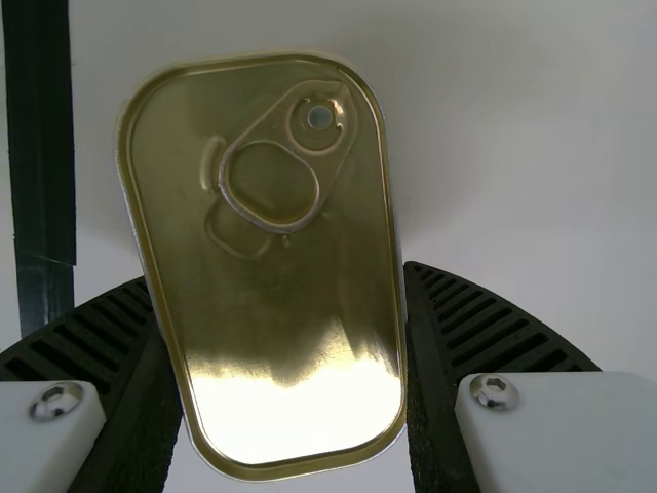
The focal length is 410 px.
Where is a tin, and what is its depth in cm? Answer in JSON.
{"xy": [252, 158], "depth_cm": 8.2}
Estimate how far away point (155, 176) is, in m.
0.08
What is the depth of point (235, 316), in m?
0.09
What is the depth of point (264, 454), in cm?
9.3
